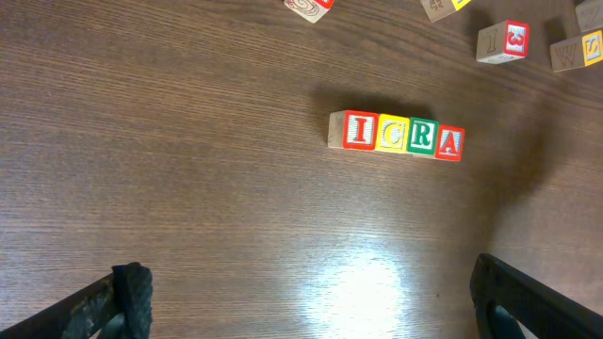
Find which of the yellow block @ (392, 128) and the cube @ (450, 135) is closer to the robot's fingertips.
=> the yellow block
